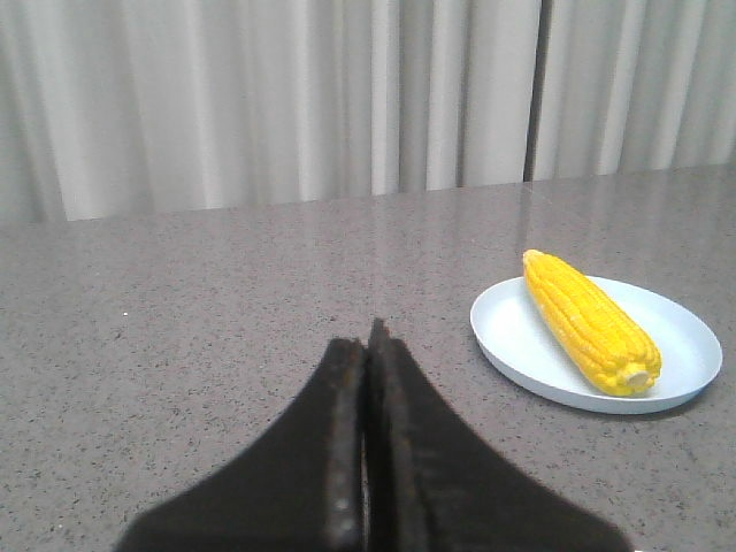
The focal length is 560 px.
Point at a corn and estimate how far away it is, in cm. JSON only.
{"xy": [614, 353], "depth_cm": 38.1}
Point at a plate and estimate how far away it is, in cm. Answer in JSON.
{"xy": [514, 338], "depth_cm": 46.3}
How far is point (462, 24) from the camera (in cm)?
77.8
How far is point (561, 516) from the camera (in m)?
0.06
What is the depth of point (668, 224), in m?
0.69
